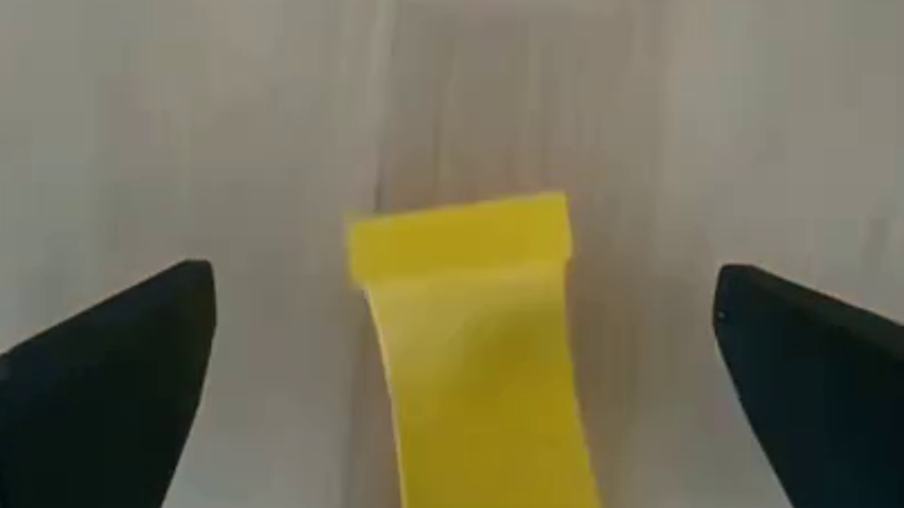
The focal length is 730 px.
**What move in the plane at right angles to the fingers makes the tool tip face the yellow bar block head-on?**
right by 0.004 m, then down by 0.013 m

